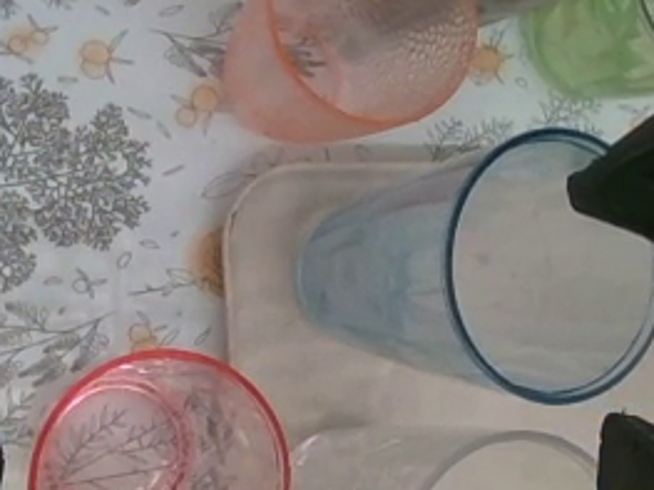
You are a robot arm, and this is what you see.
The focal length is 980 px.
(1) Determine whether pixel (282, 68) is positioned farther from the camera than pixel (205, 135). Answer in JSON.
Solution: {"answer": false}
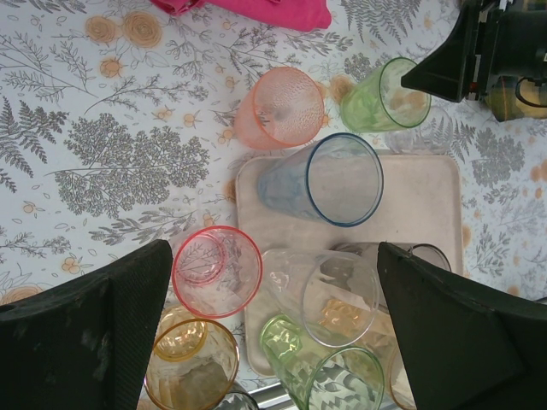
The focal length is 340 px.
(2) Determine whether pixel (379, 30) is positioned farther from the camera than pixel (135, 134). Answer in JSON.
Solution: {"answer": true}
